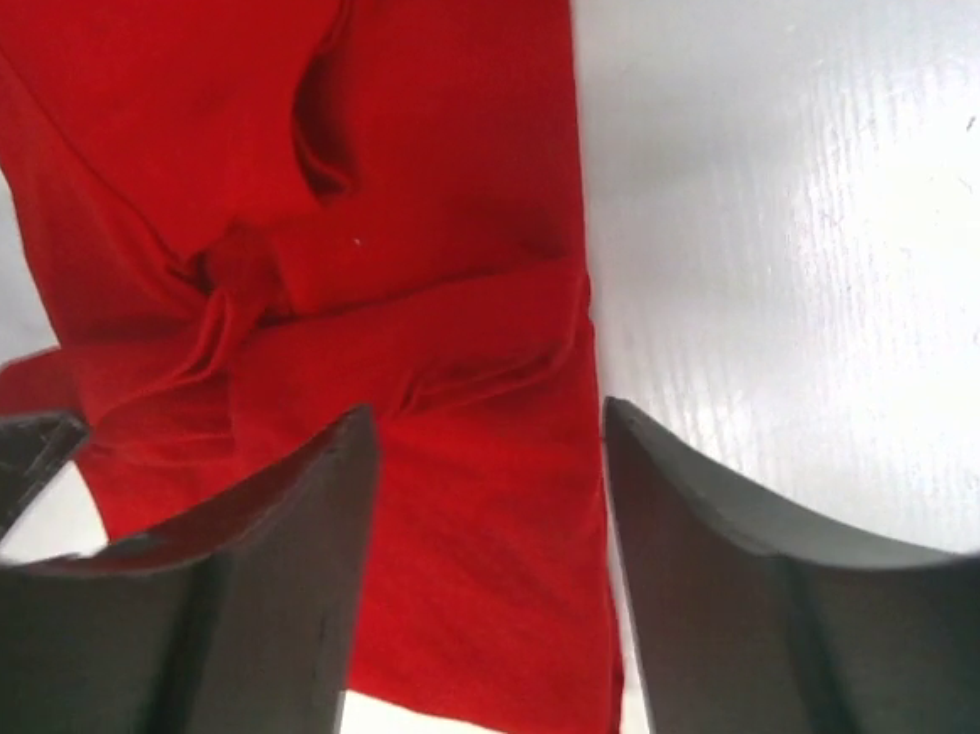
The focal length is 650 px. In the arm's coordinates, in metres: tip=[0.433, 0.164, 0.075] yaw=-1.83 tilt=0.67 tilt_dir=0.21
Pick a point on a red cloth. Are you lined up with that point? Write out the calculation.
Red cloth: at (285, 142)
Where the gripper would land if lowered straight down: (546, 357)
Offset right in the picture ≈ -0.077 m
Offset up in the picture ≈ 0.061 m
Picture right, in the arm's axes = (cos(yaw), sin(yaw)) = (cos(-1.83), sin(-1.83)) = (-0.256, -0.967)
Picture up, in the arm's axes = (-sin(yaw), cos(yaw)) = (0.967, -0.256)
Move = offset right × picture right + offset up × picture up = -0.077 × (-0.256, -0.967) + 0.061 × (0.967, -0.256) = (0.079, 0.059) m
Goal = tip + move = (0.433, 0.164) + (0.079, 0.059) = (0.512, 0.223) m
Distance to move = √(0.079² + 0.059²) = 0.099 m
Lined up (within 0.02 m)? 0.099 ≥ 0.02, so no
